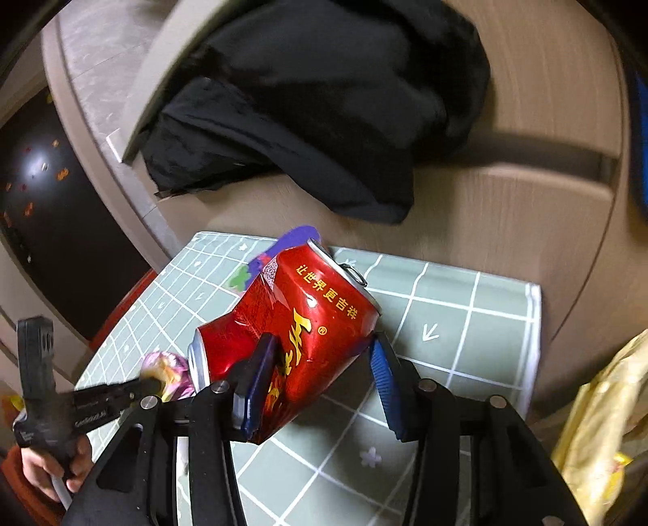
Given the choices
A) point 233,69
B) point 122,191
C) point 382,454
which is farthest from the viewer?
point 122,191

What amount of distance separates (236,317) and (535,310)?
0.209 meters

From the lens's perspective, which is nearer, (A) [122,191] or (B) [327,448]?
(B) [327,448]

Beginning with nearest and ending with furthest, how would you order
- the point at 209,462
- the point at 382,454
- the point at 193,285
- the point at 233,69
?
the point at 209,462 < the point at 382,454 < the point at 233,69 < the point at 193,285

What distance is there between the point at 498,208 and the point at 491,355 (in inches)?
4.00

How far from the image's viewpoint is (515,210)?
131 mm

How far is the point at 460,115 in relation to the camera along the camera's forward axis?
0.103 meters

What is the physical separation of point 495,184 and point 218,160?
0.275 m

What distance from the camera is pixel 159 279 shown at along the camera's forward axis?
417 millimetres

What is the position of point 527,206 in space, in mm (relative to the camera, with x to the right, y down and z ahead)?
(141, -46, 123)

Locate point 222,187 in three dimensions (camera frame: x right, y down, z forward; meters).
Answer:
(-0.149, -0.130, 0.335)

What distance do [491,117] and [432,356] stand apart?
0.162 meters

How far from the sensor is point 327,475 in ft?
0.394

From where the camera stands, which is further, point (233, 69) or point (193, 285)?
point (193, 285)

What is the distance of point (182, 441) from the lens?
160mm

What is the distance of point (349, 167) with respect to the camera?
171mm

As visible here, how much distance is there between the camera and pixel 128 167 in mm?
535

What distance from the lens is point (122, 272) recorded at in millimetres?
1625

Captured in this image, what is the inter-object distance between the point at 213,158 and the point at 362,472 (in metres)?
0.326

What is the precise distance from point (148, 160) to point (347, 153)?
49.7 centimetres

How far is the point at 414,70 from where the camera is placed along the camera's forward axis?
0.084 meters

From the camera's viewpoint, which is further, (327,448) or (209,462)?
(327,448)

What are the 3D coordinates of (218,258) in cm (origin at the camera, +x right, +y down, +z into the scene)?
(-16.5, -2.5, 37.3)
